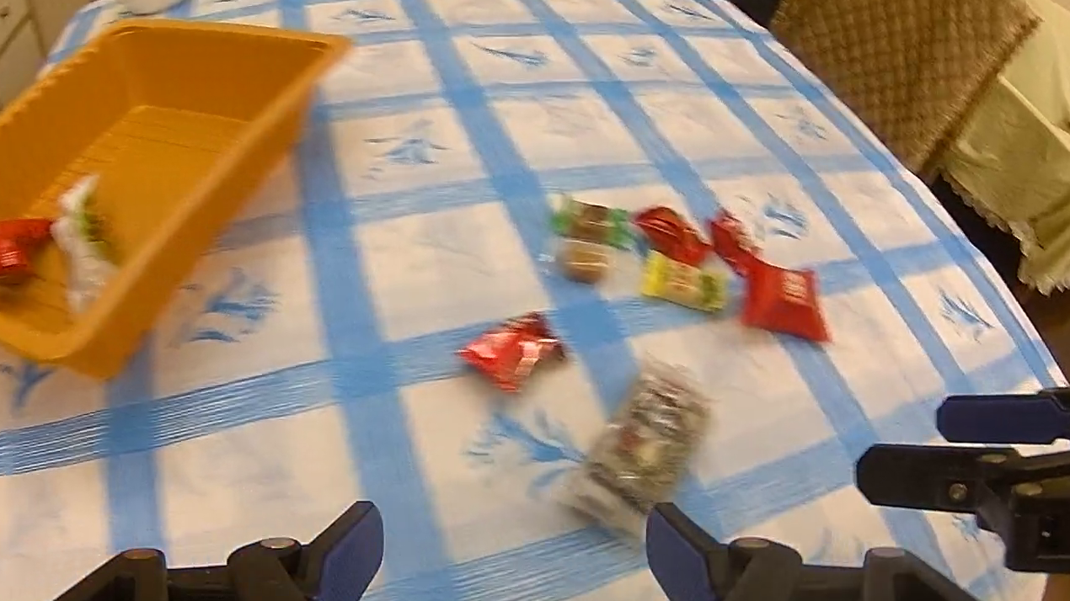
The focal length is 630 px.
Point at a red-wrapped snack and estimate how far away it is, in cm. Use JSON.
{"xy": [520, 343], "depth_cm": 29.3}
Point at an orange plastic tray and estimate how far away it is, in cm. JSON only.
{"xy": [183, 114], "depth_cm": 38.8}
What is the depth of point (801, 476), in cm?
28.6
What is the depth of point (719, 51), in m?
0.552
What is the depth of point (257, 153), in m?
0.316
